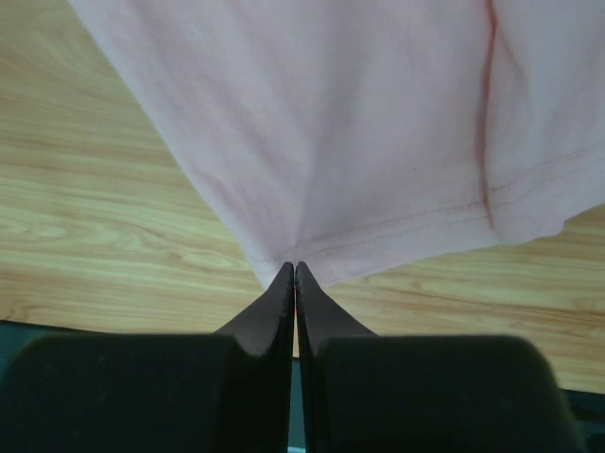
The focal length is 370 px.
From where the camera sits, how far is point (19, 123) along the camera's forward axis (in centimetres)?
14.1

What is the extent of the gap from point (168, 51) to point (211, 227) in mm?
75

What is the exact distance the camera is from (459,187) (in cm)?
13.5

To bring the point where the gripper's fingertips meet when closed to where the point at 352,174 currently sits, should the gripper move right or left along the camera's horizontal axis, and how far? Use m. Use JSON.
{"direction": "right", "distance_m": 0.021}

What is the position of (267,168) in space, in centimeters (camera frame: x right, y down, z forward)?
(-1.2, -2.1, 13.9)

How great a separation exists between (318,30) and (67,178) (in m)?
0.12

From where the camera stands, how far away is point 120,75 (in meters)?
0.12

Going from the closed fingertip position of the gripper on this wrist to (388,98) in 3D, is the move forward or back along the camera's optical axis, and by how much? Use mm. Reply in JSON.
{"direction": "back", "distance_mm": 28}

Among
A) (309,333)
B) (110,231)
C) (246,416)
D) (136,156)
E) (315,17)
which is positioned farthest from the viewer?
(110,231)

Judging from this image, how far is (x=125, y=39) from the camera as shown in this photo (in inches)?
4.57

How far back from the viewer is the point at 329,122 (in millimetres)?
127

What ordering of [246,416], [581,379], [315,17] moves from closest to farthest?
[246,416]
[315,17]
[581,379]

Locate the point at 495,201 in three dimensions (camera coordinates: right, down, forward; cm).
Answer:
(7.2, -0.8, 13.2)

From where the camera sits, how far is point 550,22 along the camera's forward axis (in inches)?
4.00

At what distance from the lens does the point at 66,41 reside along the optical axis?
12.1 centimetres

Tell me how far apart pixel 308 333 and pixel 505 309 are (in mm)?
143

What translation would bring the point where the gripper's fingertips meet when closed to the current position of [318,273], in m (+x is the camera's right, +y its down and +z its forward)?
(0.010, 0.001, 0.012)

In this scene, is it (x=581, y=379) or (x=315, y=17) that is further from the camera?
(x=581, y=379)

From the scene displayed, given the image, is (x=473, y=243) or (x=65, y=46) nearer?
(x=65, y=46)

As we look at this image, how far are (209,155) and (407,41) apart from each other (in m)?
0.08

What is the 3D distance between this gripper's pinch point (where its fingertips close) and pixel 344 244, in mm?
24

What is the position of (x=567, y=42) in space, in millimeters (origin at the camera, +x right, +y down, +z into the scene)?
(78, -53, 105)

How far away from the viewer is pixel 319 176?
13.9cm

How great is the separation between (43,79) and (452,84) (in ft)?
0.46

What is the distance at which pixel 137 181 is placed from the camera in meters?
0.15

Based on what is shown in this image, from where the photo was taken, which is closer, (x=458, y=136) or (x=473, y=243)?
(x=458, y=136)
